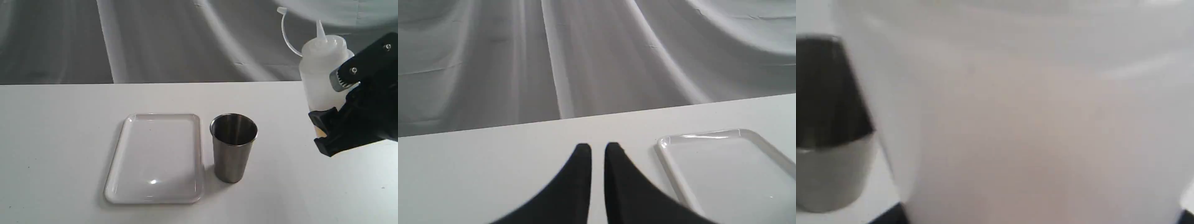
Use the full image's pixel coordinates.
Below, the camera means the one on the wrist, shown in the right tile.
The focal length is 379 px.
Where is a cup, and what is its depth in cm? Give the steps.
Position in the image: (817, 125)
Edge pixels: (820, 34), (820, 213)
Span in the image = 213 - 34 = 179 px
Real span: about 13.9 cm
Distance = focal length * real span / span in the image = 379 * 13.9 / 179 = 29.4 cm
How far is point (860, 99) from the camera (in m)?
0.270
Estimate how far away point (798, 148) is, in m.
0.208
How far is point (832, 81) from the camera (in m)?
0.267
